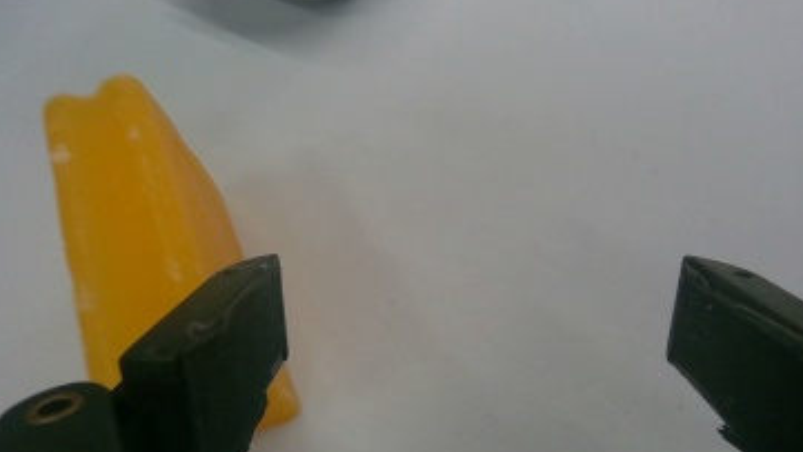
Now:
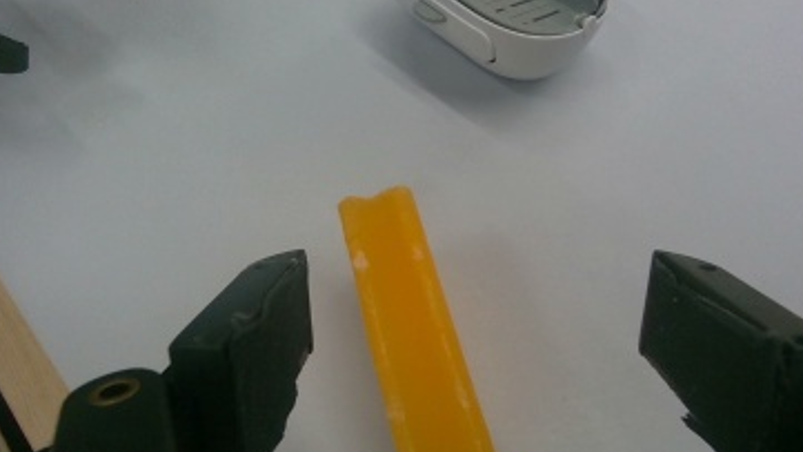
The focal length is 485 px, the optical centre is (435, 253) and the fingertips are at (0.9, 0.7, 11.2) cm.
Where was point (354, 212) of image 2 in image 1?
[63, 110]
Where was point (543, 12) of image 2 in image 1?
out of view
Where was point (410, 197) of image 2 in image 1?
[142, 92]
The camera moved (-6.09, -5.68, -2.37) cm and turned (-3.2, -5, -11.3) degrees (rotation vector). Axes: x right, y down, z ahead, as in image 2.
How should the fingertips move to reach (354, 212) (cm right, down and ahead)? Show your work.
In image 1: (63, 110)
Lens distortion: small
With the camera's turn undone = (63, 110) rotated by (3.2, 5, 11.3) degrees = (155, 25)
Disparity in x = 155 - 354 = -199 px
Pixels from centre = 155 - 435 = -280 px
Depth = (focal length * move right - pixels from centre * move ahead) / disparity = (485 * (-6.09) - (-280) * (-2.37)) / (-199) = (-2953.65 - 663.6) / (-199) = -3617.25 / (-199) = 18.2 cm
Right of the camera = (x - centre x) * depth / focal length = (354 - 435) * 18.2 / 485 = -3.0 cm
Down from the camera = (y - centre y) * depth / focal length = (212 - 253) * 18.2 / 485 = -1.5 cm
From the fingertips = (right, down, depth) - fingertips = (-3.0, -1.5, 18.2) - (0.9, 0.7, 11.2) = (-3.9, -2.2, 7.0) cm
If I closed now, would that point be between the fingertips? no
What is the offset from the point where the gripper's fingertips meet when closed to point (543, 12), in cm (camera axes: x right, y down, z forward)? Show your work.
In image 1: out of view, so can't triangulate
Depth ~ 26.5 cm
Right of the camera ~ 6.0 cm
Down from the camera ~ -13.3 cm
From the fingertips = (right, down, depth) - fingertips = (6.0, -13.3, 26.5) - (0.9, 0.7, 11.2) = (5.1, -14.0, 15.3) cm
If I closed now, would that point be between the fingertips? no
